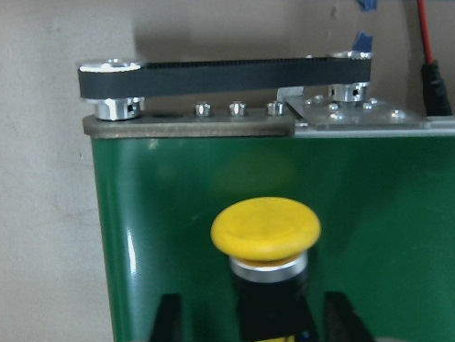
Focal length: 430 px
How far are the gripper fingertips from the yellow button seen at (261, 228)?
Roughly 0.035 m.
